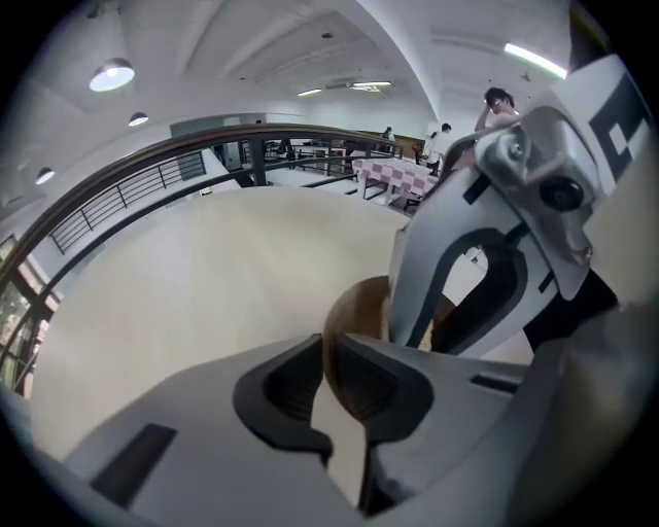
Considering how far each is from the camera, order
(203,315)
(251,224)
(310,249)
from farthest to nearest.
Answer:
(251,224)
(310,249)
(203,315)

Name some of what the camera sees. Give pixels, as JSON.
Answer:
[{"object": "brown wooden bowl", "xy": [357, 312]}]

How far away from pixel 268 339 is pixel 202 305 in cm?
9.9

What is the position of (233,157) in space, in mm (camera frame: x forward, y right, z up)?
(3823, -2966, 3198)

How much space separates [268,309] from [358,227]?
235 mm

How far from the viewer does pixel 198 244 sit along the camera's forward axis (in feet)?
0.78

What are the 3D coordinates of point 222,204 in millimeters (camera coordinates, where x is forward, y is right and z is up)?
(368, -295, 159)

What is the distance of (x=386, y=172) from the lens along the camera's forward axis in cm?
113.2

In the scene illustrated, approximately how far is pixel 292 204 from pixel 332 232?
15.7cm

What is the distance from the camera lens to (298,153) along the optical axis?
4308 mm

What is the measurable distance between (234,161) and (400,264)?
5.81m

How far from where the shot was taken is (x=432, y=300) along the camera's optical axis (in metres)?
0.07

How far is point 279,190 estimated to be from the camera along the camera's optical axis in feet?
1.49

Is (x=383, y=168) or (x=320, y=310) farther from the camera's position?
(x=383, y=168)

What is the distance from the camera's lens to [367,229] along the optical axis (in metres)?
0.32

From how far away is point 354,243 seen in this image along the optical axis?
276mm

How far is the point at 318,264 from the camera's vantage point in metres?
0.23

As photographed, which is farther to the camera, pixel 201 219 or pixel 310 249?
pixel 201 219
